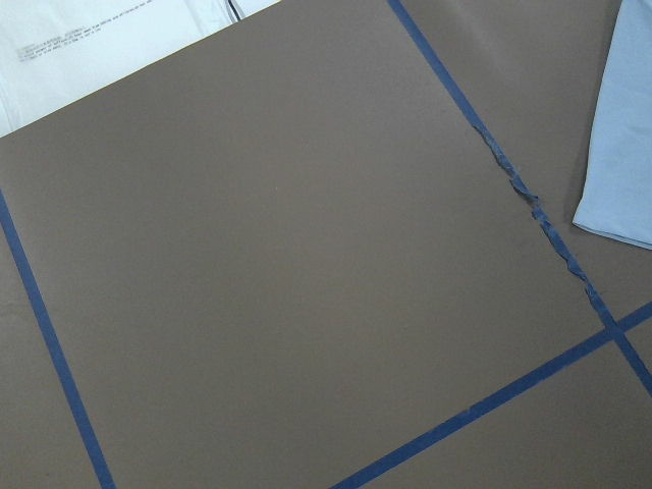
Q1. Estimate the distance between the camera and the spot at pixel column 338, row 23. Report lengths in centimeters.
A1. Around 44.5cm.

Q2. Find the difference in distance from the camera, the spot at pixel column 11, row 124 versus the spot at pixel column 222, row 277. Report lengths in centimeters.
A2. Around 13.0cm.

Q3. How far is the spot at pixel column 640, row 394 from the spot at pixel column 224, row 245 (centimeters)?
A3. Around 34.9cm.

